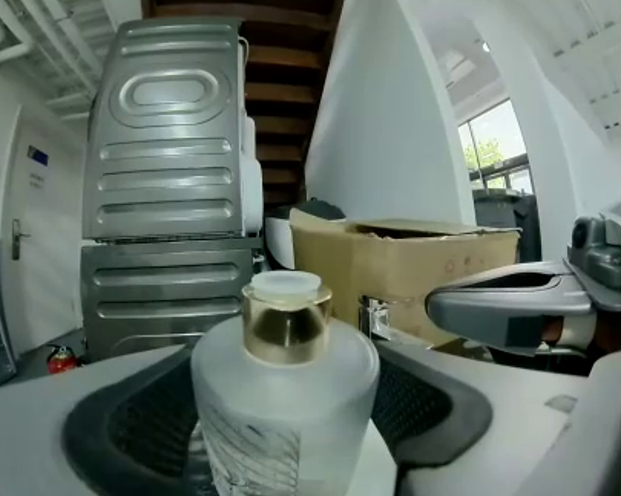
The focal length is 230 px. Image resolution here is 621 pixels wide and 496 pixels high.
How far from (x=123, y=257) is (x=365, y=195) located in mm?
1324

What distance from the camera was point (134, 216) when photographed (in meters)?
0.512

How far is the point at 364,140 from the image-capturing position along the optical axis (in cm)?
138.8

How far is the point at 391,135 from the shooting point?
1.143 metres

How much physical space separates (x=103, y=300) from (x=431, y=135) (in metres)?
1.334

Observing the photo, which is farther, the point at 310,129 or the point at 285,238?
the point at 310,129

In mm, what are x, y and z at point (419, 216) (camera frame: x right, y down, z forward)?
(508, -142, 1041)

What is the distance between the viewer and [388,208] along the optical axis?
124.9 cm

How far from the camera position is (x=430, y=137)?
2.982 feet

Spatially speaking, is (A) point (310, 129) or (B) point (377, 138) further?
(A) point (310, 129)

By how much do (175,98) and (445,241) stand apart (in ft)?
2.672

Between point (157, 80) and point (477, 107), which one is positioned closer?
point (157, 80)

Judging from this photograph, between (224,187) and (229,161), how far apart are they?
0.080m

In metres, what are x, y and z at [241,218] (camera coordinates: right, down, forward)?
(-0.191, -0.083, 0.619)

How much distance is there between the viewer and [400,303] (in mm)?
463

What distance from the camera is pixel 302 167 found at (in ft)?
7.123

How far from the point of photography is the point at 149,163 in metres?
0.522
